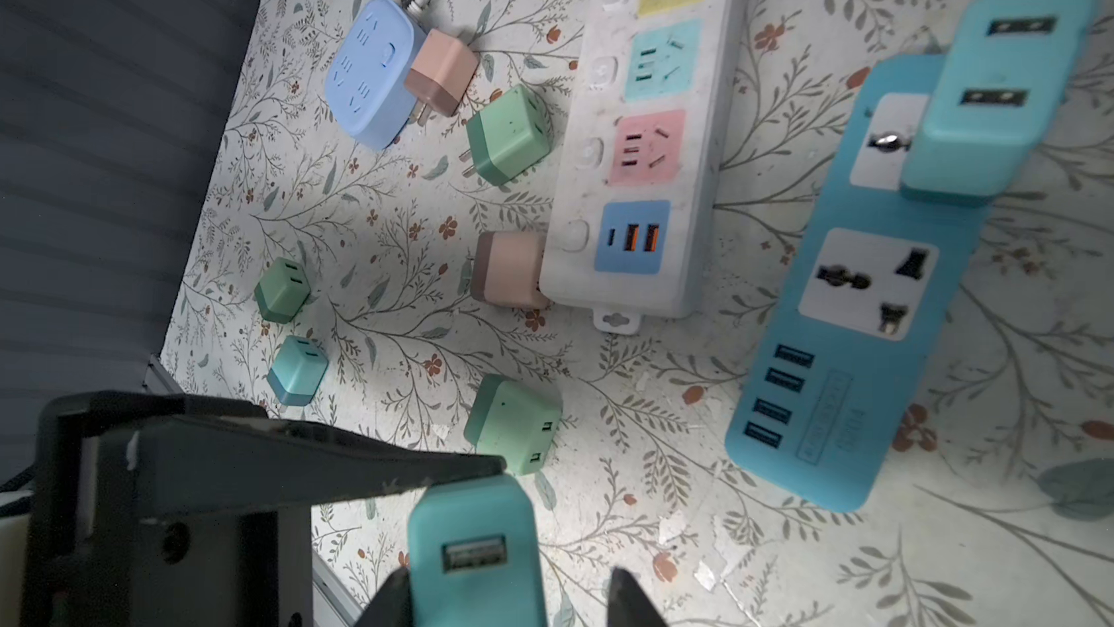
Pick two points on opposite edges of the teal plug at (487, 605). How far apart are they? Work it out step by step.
Real size ~ 2.5 cm
Edges: (412, 615), (544, 598)
Apparent size = sqrt((544 - 412)**2 + (615 - 598)**2) = 133 px
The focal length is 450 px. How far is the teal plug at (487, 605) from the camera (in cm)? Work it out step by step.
Distance from the camera = focal length * real size / apparent size = 450 * 2.5 / 133 = 8.5 cm
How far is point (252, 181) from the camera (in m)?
0.526
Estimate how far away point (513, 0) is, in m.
0.325
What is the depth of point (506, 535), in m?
0.086
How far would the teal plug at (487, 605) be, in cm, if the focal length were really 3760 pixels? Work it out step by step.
Distance from the camera = focal length * real size / apparent size = 3760 * 2.5 / 133 = 70.7 cm
